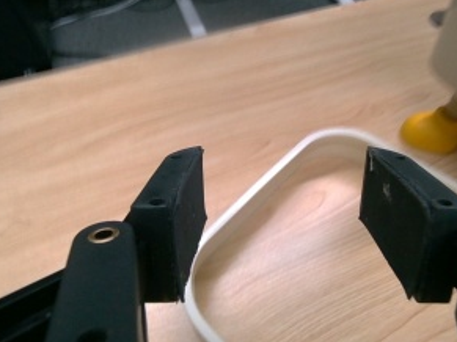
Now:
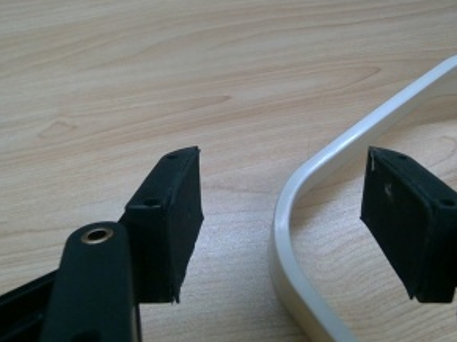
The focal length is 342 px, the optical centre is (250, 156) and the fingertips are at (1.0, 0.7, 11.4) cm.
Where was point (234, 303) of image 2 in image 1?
[167, 341]
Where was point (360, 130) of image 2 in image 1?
[254, 191]
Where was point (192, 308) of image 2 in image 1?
out of view
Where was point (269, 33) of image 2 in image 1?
[184, 121]
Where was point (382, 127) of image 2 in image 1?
[266, 193]
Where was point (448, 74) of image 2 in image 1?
[314, 142]
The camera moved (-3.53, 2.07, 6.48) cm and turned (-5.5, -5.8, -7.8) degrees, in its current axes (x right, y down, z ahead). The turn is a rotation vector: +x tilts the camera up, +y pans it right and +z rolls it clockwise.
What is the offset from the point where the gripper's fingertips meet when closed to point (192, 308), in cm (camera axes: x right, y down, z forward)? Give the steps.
In image 1: out of view, so can't triangulate
Depth by eye ~ 14.2 cm
Right of the camera = (x - centre x) * depth / focal length = (192 - 250) * 14.2 / 342 = -2.4 cm
Down from the camera = (y - centre y) * depth / focal length = (308 - 156) * 14.2 / 342 = 6.3 cm
From the fingertips = (right, down, depth) - fingertips = (-2.4, 6.3, 14.2) - (1.0, 0.7, 11.4) = (-3.4, 5.6, 2.8) cm
Between the fingers? no
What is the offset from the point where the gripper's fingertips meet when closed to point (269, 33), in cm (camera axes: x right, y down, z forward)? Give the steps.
In image 1: (184, 121)
Lens distortion: small
With the camera's turn undone = (184, 121) rotated by (5.5, 5.8, 7.8) degrees = (226, 82)
Disparity in y = 82 - 33 = 49 px
Pixels from centre = 82 - 156 = -74 px
Depth = (focal length * move down - pixels from centre * move ahead) / disparity = (342 * 2.07 - (-74) * 6.48) / 49 = (707.94 - (-479.52)) / 49 = 1187.46 / 49 = 24.2 cm
Right of the camera = (x - centre x) * depth / focal length = (269 - 250) * 24.2 / 342 = 1.3 cm
Down from the camera = (y - centre y) * depth / focal length = (33 - 156) * 24.2 / 342 = -8.7 cm
From the fingertips = (right, down, depth) - fingertips = (1.3, -8.7, 24.2) - (1.0, 0.7, 11.4) = (0.3, -9.4, 12.8) cm
Between the fingers? no
